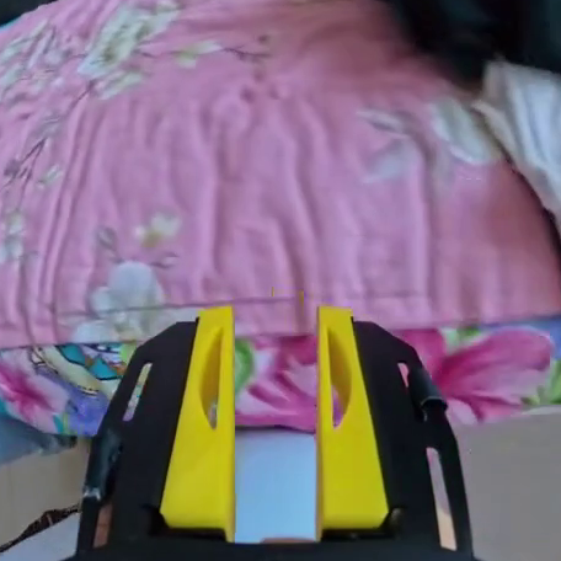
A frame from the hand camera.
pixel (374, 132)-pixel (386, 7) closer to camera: pixel (374, 132)
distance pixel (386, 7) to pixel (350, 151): 27.4 cm
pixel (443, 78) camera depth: 32.0 cm
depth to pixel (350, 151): 30.7 cm
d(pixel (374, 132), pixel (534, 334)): 23.3 cm
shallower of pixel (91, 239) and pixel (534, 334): pixel (534, 334)
